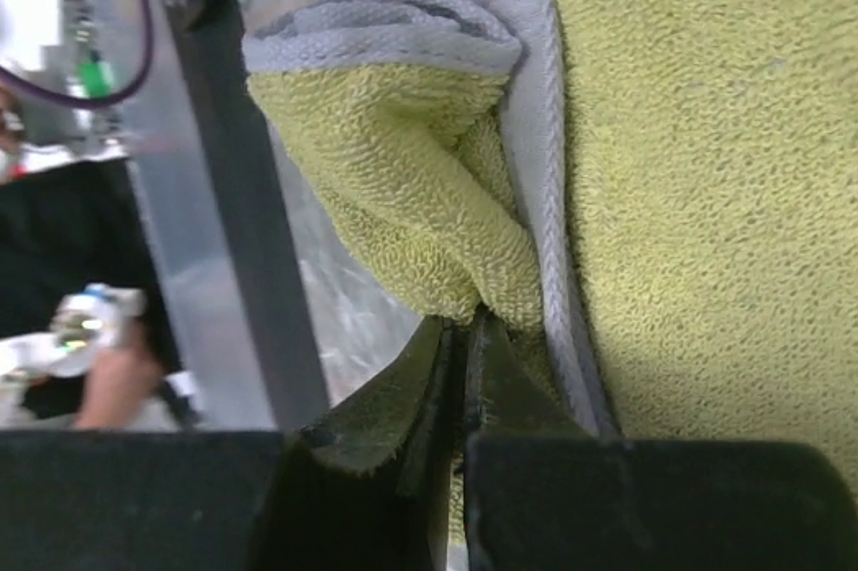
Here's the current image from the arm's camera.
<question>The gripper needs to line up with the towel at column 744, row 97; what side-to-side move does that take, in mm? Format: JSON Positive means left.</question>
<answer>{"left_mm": -42}</answer>
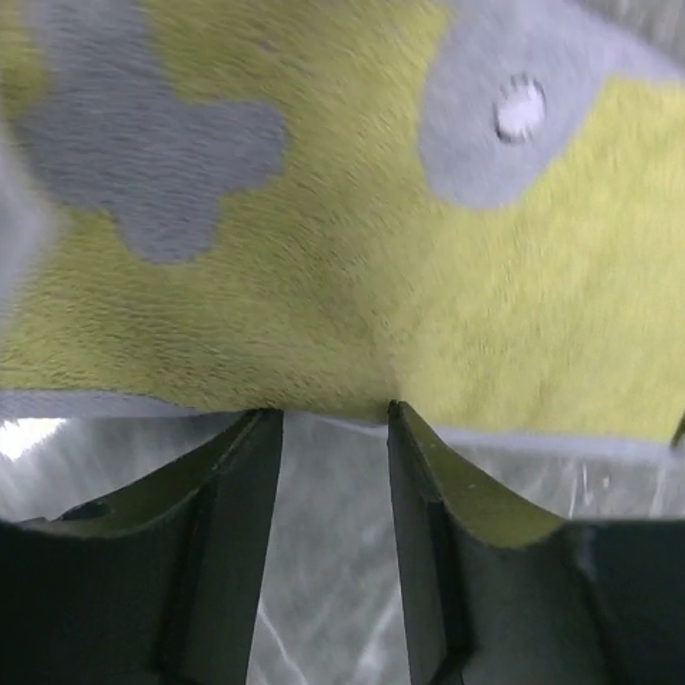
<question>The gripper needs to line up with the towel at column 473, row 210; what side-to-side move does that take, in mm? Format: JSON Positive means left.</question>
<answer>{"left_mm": -37}</answer>
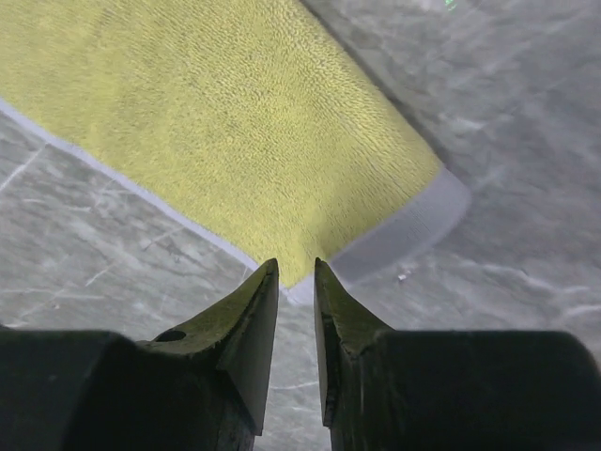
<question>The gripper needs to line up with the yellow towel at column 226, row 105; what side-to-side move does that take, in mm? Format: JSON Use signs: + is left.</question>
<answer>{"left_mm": 30}</answer>
